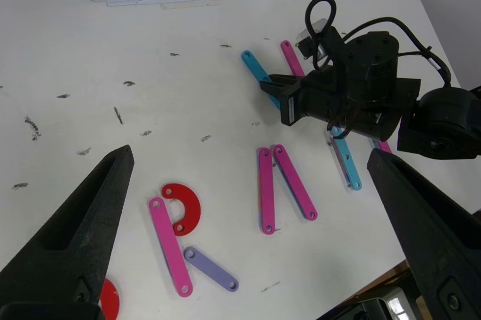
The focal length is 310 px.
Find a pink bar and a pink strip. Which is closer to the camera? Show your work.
Pink bar: pixel (266, 184), depth: about 45.4 cm
Pink strip: pixel (172, 252), depth: about 38.3 cm
Depths: 38.3 < 45.4
Answer: pink strip
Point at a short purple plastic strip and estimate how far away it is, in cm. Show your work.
Position in the image: (195, 257)
Opposite edges: (184, 249), (237, 289)
Apparent span = sqrt((237 - 184)^2 + (289 - 249)^2) = 66 px
True span: about 9.0 cm
Distance from the camera = focal length * true span / apparent span = 310 * 9.0 / 66 = 42.3 cm
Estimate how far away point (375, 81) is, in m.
0.336
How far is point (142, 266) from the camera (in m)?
0.379
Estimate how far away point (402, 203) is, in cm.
10.1
